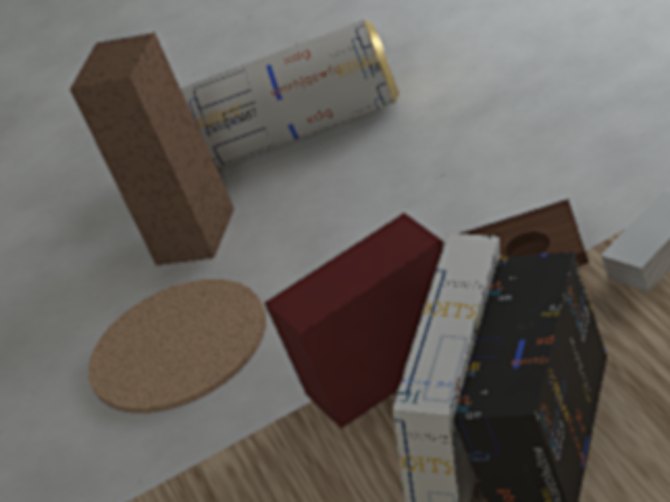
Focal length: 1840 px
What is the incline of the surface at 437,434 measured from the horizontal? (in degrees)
90°
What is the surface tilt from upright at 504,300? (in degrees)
90°
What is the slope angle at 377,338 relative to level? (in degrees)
90°
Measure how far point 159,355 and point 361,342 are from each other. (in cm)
15cm
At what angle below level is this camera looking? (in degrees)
35°
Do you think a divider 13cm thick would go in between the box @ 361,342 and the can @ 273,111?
yep
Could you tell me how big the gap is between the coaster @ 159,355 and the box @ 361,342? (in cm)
5cm
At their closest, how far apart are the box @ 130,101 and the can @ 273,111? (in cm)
2cm
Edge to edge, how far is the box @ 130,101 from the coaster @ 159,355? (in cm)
2cm
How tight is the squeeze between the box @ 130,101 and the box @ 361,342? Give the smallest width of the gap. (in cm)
15cm
